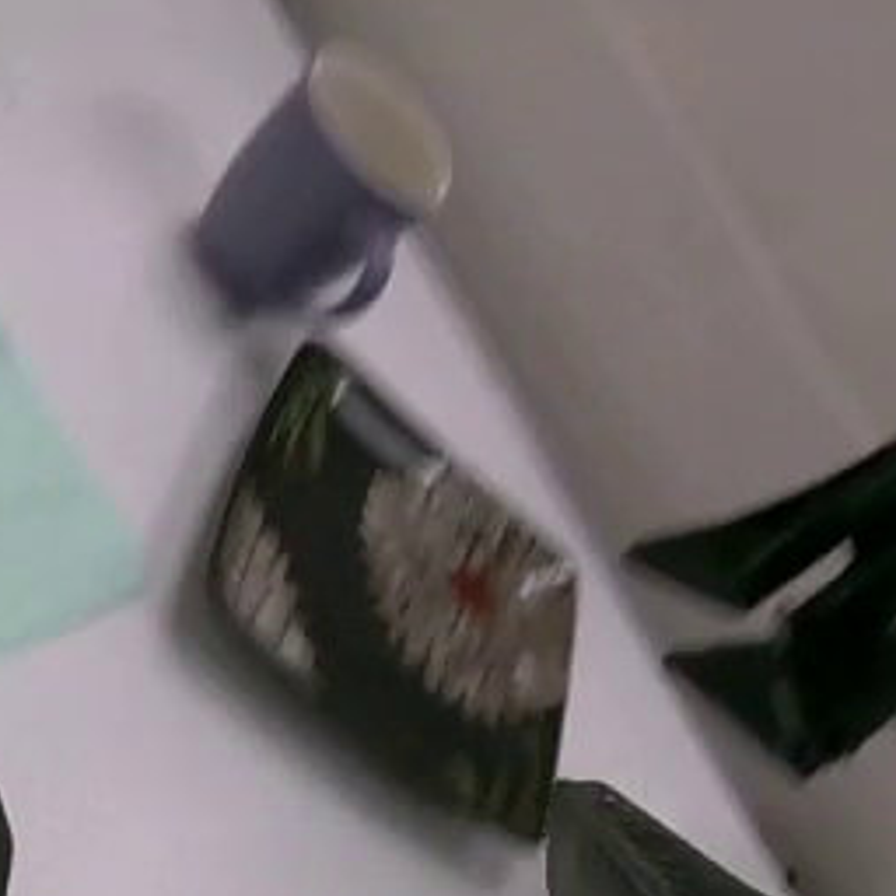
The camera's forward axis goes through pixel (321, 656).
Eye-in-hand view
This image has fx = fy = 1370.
With axes x right, y forward, z up, give the vector in cm that goes from the camera to the mug.
(1.1, 57.8, 20.9)
